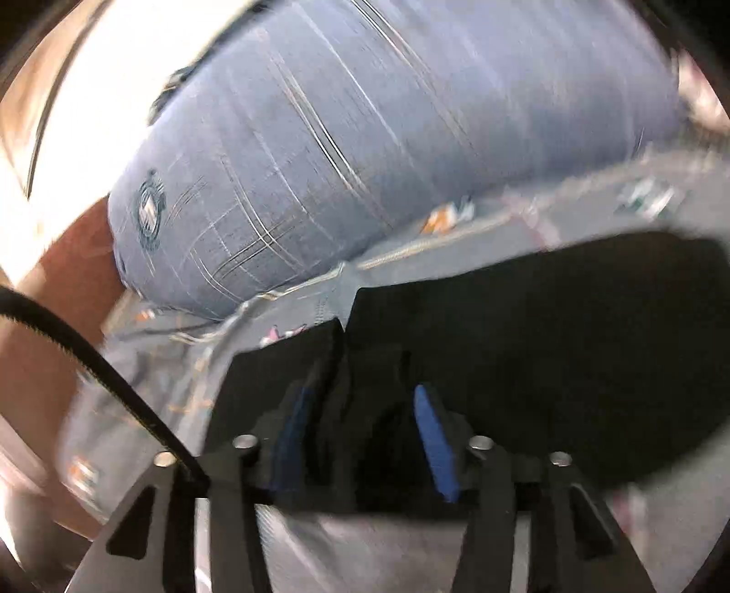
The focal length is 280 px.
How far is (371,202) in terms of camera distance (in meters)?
0.36

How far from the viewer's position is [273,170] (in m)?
0.35

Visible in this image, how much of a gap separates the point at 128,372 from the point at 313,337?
0.47 meters

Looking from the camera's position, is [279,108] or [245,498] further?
[279,108]

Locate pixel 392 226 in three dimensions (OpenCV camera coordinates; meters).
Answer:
(0.044, -0.122, 0.374)

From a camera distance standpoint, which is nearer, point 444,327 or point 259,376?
point 444,327

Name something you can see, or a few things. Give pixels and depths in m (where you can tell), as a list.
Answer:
- pants (524, 342)
- large blue plaid pillow (342, 159): 0.330 m

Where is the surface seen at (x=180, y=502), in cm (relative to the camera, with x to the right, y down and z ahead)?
(-4.8, 5.0, 5.0)

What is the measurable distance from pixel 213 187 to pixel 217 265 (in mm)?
141

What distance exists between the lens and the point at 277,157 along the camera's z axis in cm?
34.4

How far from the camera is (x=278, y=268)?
17.27 inches

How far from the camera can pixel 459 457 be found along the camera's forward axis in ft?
0.23

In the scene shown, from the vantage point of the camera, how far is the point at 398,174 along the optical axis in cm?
32.8

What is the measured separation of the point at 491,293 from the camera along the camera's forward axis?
157 millimetres

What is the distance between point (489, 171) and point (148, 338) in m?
0.67

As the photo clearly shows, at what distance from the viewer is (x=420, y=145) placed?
301mm

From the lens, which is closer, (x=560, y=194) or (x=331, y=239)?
(x=560, y=194)

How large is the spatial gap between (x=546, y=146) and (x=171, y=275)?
0.69 meters
